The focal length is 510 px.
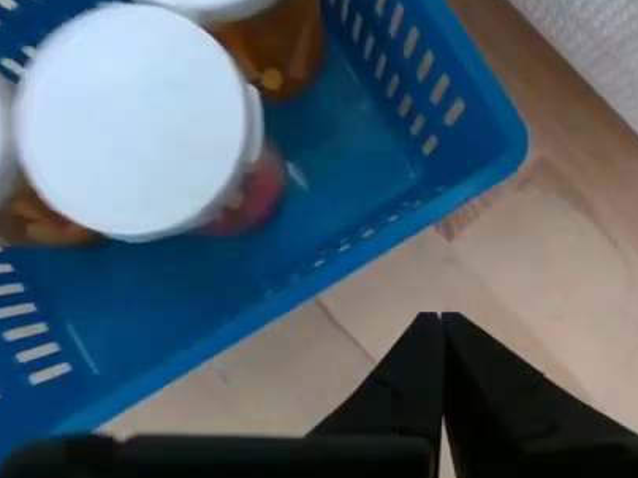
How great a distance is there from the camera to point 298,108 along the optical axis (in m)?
0.174

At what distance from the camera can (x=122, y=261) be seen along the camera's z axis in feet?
0.585

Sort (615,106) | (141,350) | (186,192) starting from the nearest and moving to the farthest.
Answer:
(186,192), (615,106), (141,350)

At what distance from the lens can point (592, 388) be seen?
0.157 m

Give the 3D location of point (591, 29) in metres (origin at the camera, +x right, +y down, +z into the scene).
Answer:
(0.077, -0.060, 0.136)

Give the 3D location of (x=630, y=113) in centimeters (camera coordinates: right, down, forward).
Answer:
(9.9, -4.0, 15.1)

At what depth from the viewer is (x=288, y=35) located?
0.152 meters

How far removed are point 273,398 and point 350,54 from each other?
4.53 inches

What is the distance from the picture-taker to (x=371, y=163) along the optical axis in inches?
6.67

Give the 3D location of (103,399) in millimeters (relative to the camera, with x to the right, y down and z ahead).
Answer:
(-45, 34, 115)

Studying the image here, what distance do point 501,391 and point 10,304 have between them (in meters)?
0.150

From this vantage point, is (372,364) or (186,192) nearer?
(186,192)

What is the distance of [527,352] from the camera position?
0.525 feet

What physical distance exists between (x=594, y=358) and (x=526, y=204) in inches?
2.18

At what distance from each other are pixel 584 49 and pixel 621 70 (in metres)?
0.014

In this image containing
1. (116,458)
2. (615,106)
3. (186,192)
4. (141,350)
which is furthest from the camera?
(141,350)

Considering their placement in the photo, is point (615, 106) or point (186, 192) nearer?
point (186, 192)

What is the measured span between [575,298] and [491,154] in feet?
0.238

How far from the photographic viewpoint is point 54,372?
0.548 ft

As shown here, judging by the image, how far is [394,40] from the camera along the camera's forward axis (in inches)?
5.47

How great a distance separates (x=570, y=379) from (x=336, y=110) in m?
0.118

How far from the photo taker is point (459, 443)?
8.2cm
